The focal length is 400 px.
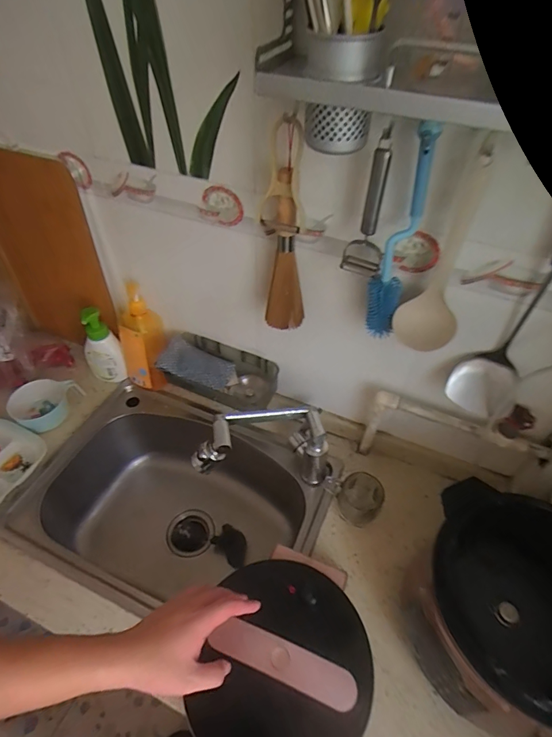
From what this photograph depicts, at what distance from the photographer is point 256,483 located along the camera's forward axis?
1.156 meters

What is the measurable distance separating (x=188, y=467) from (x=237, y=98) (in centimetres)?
80.9

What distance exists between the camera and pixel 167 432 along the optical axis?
3.200 ft

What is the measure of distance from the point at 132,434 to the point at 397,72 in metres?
0.853

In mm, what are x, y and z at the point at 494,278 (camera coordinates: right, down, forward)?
(289, -119, 533)

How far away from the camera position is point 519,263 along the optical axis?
508 millimetres

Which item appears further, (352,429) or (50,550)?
(352,429)

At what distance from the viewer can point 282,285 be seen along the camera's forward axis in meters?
0.610

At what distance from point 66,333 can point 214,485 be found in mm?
623

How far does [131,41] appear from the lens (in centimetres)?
48.4

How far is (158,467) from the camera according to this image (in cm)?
102.1

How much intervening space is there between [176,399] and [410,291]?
606mm

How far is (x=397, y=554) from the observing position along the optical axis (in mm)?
724

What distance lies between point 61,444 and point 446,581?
0.787 meters

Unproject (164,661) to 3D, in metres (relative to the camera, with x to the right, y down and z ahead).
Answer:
(-0.115, 0.302, 0.415)

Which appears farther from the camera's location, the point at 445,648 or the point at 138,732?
the point at 138,732

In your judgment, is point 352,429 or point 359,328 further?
point 352,429

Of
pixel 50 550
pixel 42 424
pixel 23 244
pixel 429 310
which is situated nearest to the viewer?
pixel 429 310

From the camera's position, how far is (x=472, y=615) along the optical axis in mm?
630

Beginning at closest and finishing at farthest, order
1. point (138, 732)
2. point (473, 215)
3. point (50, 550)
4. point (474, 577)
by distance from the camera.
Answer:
1. point (473, 215)
2. point (474, 577)
3. point (50, 550)
4. point (138, 732)

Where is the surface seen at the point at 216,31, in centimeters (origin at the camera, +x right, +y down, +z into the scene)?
(-8.9, -50.6, 60.4)

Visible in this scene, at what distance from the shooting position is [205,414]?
3.068 feet

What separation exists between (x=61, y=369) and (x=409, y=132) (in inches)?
35.60
